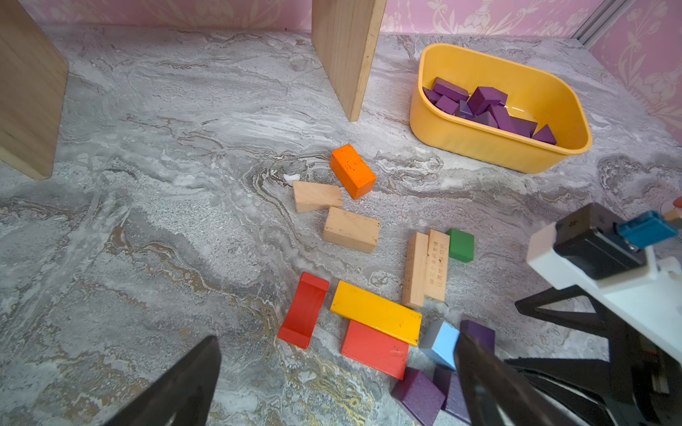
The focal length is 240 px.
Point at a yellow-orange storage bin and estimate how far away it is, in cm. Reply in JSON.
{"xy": [543, 101], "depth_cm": 39.9}
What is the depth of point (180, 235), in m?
0.264
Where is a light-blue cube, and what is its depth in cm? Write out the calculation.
Location: (437, 345)
Endpoints: (434, 361), (454, 328)
Size in pixels = √((454 - 434)² + (361 - 328)²) = 39 px
Actual size ≈ 3.5 cm
Distance from the camera = focal length × actual size / size in pixels = 240 × 3.5 / 39 = 21.5 cm
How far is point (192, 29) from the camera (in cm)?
42.4
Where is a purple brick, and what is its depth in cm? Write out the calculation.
Location: (417, 394)
Endpoints: (406, 409), (432, 382)
Size in pixels = √((432 - 406)² + (409 - 382)²) = 37 px
Actual size ≈ 3.0 cm
Distance from the camera = focal length × actual size / size in pixels = 240 × 3.0 / 37 = 19.5 cm
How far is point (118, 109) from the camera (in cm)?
32.7
